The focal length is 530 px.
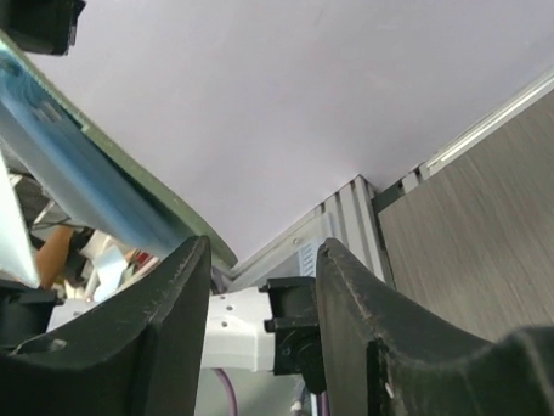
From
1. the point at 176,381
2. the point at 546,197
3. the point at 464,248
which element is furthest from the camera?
the point at 464,248

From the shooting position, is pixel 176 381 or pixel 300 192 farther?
pixel 300 192

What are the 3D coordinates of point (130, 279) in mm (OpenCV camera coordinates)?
(-291, 140, 1046)

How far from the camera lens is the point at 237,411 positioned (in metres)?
0.69

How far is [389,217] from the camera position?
671 mm

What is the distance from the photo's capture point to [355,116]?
27.86 inches

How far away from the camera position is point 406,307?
9.5 cm

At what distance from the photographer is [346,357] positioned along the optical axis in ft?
0.30

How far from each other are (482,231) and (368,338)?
508 millimetres

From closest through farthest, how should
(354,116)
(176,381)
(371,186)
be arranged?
(176,381) < (354,116) < (371,186)

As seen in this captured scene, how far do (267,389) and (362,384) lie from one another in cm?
62.9

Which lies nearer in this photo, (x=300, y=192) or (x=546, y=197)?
(x=546, y=197)

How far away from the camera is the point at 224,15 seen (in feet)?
2.02

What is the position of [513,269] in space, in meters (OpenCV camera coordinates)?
(0.221, 0.057, 0.496)

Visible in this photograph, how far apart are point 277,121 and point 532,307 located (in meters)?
0.39

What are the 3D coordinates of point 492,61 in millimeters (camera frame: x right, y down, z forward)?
(272, -185, 657)

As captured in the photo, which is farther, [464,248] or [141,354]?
[464,248]

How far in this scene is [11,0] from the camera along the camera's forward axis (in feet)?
0.68

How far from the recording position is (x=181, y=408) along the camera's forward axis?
4.05 inches

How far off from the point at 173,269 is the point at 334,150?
2.111 ft

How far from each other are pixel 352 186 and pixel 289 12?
270mm

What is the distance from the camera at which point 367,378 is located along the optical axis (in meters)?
0.07

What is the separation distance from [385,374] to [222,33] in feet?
2.03
